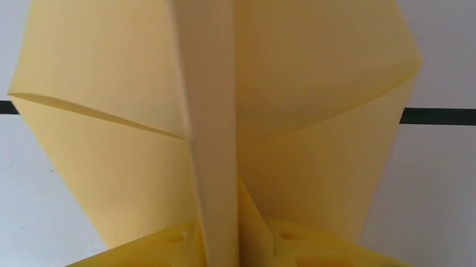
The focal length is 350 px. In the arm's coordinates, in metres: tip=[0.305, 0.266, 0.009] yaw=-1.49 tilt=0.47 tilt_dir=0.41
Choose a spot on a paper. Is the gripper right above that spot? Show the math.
Paper: pixel (296, 50)
Spot straight below the gripper: (232, 236)
Offset right in the picture: about 0.017 m
Offset up in the picture: about 0.048 m
Picture right, in the arm's axes = (cos(yaw), sin(yaw)) = (cos(-1.49), sin(-1.49)) = (0.081, -0.997)
Picture up, in the arm's axes = (-sin(yaw), cos(yaw)) = (0.997, 0.081)
Move = offset right * picture right + offset up * picture up = 0.017 * (0.081, -0.997) + 0.048 * (0.997, 0.081) = (0.049, -0.013) m
Goal = tip + move = (0.305, 0.266) + (0.049, -0.013) = (0.354, 0.253) m
Length of the move = sqrt(0.049^2 + (-0.013)^2) = 0.051 m
Lined up (within 0.02 m)? 0.051 >= 0.02, so no
